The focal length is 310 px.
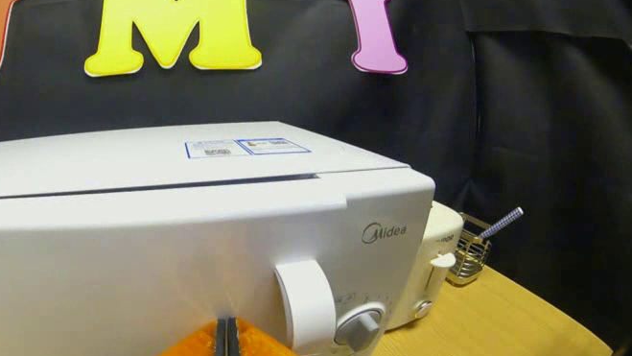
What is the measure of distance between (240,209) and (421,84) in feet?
2.60

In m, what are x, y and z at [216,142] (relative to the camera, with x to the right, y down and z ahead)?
(-0.078, -0.033, 0.231)

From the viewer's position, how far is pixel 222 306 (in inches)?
5.19

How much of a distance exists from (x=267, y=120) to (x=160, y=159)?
1.485 ft

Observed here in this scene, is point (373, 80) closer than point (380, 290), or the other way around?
point (380, 290)

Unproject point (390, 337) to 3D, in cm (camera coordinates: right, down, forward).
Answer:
(10.6, 21.7, 32.8)

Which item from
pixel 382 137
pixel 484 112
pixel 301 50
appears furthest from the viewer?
pixel 484 112

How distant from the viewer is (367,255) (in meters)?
0.17

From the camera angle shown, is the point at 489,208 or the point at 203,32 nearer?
the point at 203,32

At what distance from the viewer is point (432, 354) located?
297 millimetres

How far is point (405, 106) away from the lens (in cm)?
76.3

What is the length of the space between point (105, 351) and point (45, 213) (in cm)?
9.4

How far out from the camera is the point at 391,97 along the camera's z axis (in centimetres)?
73.7

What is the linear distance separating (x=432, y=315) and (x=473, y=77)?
2.746 ft

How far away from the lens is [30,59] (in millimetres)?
333

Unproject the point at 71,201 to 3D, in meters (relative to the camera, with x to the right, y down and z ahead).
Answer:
(-0.103, 0.010, 0.100)

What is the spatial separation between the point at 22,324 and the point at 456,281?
0.53 m

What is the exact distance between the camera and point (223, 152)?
0.20m

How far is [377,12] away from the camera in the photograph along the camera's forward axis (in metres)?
0.67

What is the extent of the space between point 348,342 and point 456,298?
30.9 cm

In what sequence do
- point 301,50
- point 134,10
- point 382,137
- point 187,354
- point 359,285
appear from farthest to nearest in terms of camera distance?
1. point 382,137
2. point 301,50
3. point 134,10
4. point 359,285
5. point 187,354

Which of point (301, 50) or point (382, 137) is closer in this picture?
point (301, 50)

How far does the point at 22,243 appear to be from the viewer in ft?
0.26
